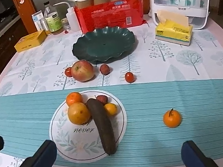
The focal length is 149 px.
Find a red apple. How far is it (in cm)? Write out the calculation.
Position in the image: (82, 70)
Opposite edges: (74, 78), (91, 64)
Apparent size = √((91 − 74)² + (78 − 64)²) = 22 px
Real size ≈ 6.6 cm
Distance = focal length × real size / apparent size = 149 × 6.6 / 22 = 44.7 cm
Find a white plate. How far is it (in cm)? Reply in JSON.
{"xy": [69, 144], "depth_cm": 33.3}
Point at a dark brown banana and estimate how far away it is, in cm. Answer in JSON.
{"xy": [102, 124], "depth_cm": 30.7}
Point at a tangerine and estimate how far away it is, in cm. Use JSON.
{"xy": [74, 99], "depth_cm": 37.2}
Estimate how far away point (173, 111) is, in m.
0.31
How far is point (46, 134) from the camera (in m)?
0.36
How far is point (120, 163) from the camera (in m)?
0.29
